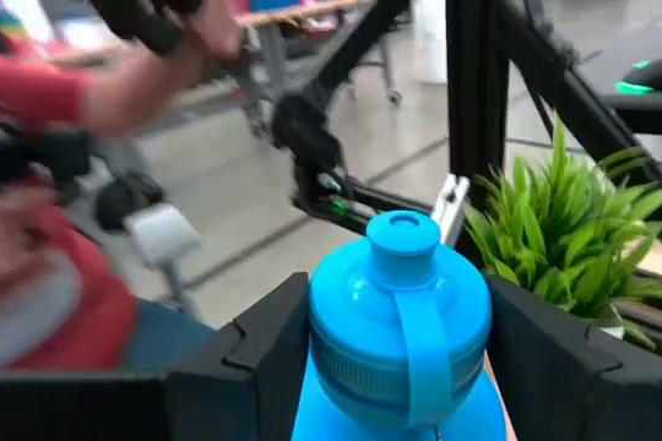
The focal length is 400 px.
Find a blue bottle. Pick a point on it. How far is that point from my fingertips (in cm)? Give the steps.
Where the fingertips would meet: at (398, 290), depth ≈ 10.9 cm
Blue bottle: at (400, 386), depth ≈ 8.1 cm
Forward = object depth - fingertip depth = 8.1 - 10.9 = -2.8 cm
Right of the fingertips ≈ -0.2 cm
Down from the fingertips ≈ 1.5 cm
Straight-line distance = sqrt(forward^2 + right^2 + down^2) = sqrt((-2.8)^2 + (-0.2)^2 + 1.5^2) = 3.2 cm
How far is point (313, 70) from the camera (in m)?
0.444
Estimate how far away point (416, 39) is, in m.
4.061
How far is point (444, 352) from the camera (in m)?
0.078
